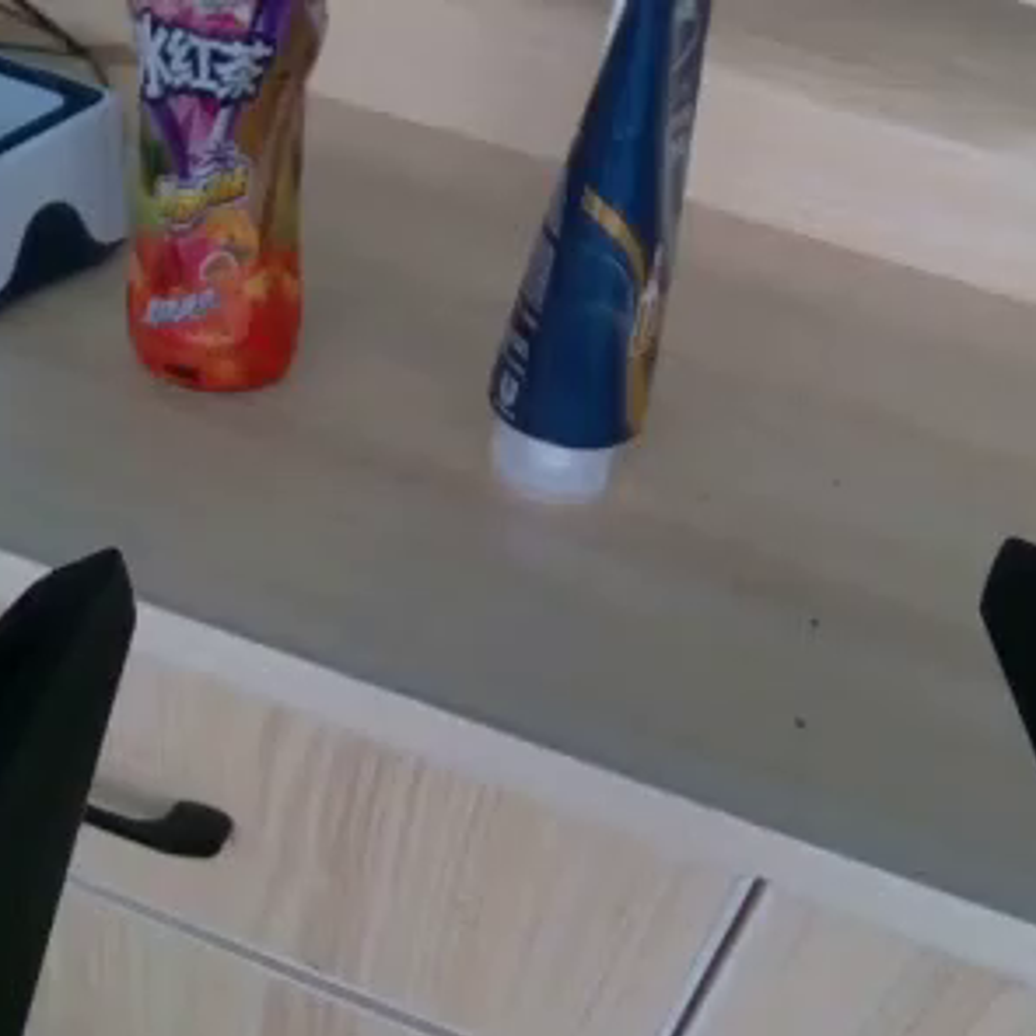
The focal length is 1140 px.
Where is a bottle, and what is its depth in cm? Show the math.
Position in the image: (218, 176)
Edge pixels: (142, 194), (300, 196)
Size in pixels = √((300 - 142)² + (196 - 194)²) = 158 px
True size ≈ 5.5 cm
Depth = focal length × true size / size in pixels = 1140 × 5.5 / 158 = 39.7 cm
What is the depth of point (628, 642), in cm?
36.8
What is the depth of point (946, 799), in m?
0.33
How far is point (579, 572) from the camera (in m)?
0.39
